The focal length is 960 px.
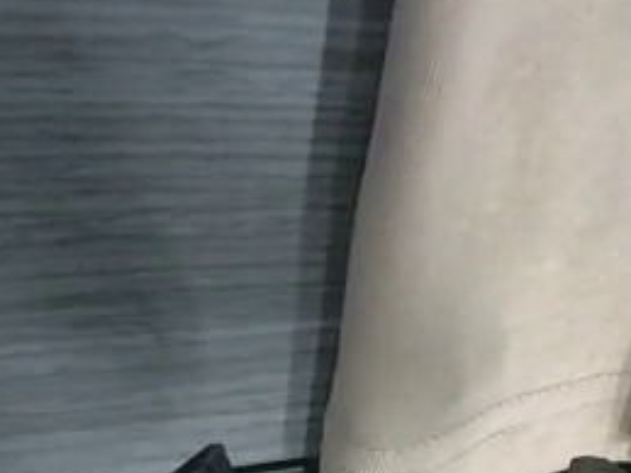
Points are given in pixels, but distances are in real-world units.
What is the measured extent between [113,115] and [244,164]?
2.0 centimetres

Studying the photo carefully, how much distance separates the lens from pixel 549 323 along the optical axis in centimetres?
17.2

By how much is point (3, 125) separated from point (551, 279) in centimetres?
9.3

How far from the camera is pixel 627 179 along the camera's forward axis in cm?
16.5

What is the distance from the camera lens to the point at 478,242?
6.13 inches

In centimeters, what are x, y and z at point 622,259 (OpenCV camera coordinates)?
(5.6, 0.4, 17.2)

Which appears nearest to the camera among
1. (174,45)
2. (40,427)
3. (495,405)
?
(174,45)

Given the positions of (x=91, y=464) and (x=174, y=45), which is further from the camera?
(x=91, y=464)

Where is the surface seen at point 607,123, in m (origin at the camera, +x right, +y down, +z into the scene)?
(0.049, -0.019, 0.158)

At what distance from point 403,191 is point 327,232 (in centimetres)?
1.5

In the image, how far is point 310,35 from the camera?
0.446ft

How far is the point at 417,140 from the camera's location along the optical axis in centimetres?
14.2

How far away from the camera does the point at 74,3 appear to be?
0.408ft

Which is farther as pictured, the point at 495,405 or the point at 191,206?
the point at 495,405

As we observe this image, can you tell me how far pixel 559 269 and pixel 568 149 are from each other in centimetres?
2.3

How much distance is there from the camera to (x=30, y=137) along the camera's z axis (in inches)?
5.12

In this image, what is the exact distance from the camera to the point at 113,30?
12.7 cm

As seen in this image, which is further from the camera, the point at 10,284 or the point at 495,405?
the point at 495,405

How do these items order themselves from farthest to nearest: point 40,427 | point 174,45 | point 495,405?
point 495,405, point 40,427, point 174,45

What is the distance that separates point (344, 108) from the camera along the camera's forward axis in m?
0.143

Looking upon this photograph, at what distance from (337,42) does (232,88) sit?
1.6cm

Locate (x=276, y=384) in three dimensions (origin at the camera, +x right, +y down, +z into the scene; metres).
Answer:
(-0.006, 0.025, 0.163)

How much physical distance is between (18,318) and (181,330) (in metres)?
0.024
